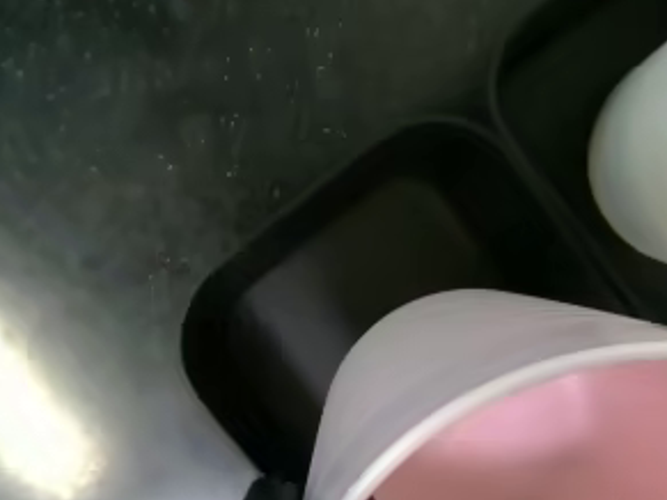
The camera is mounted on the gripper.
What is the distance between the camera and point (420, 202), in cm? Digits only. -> 22.6
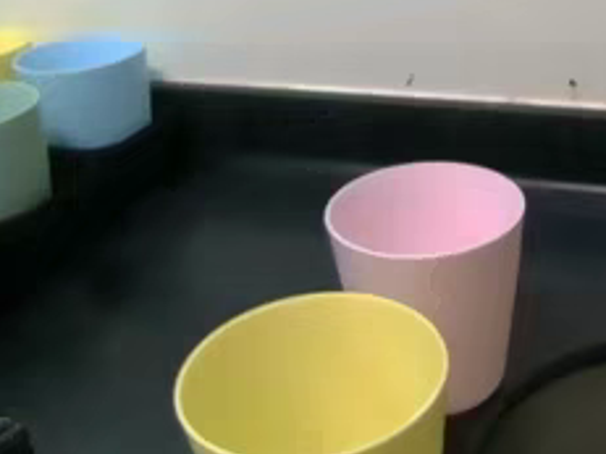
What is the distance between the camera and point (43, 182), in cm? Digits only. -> 51.0
